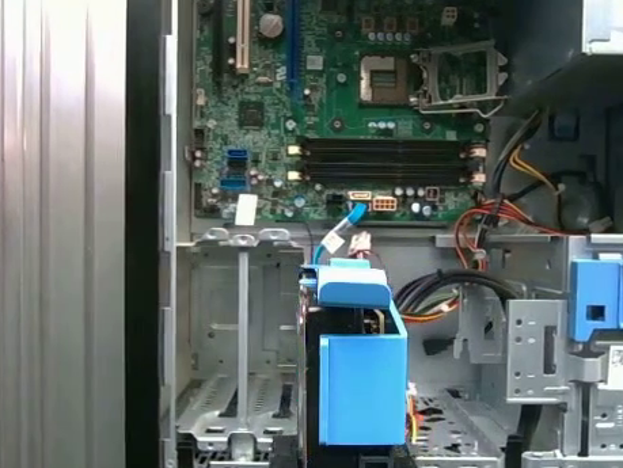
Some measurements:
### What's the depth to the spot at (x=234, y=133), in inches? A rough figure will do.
I'd say 18 inches.

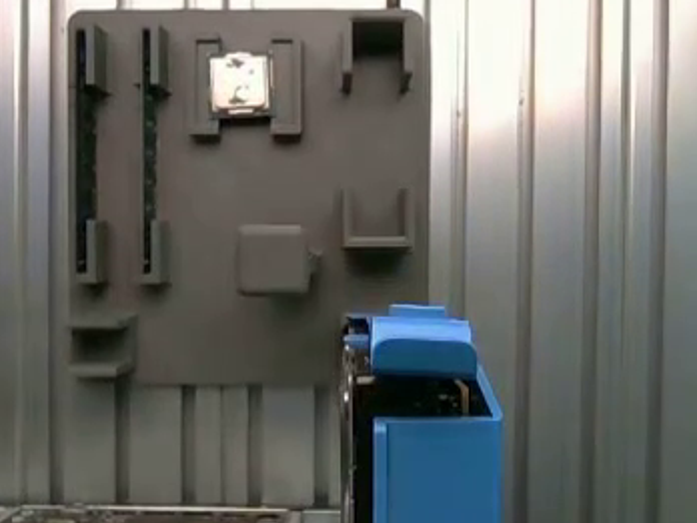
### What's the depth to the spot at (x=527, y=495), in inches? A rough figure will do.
I'd say 18 inches.

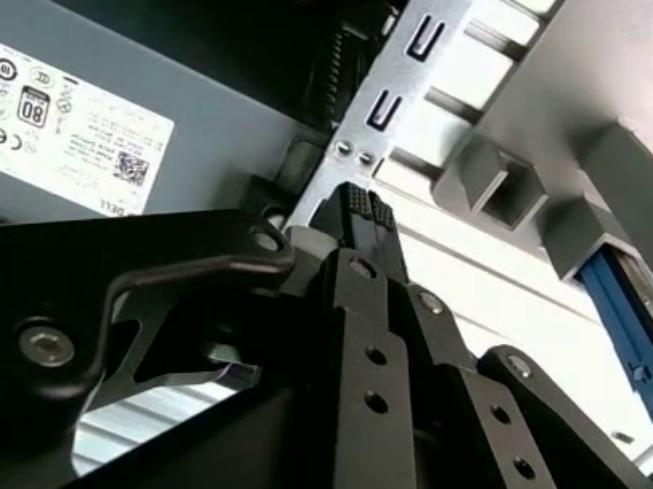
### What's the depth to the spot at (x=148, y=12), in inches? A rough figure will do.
I'd say 8 inches.

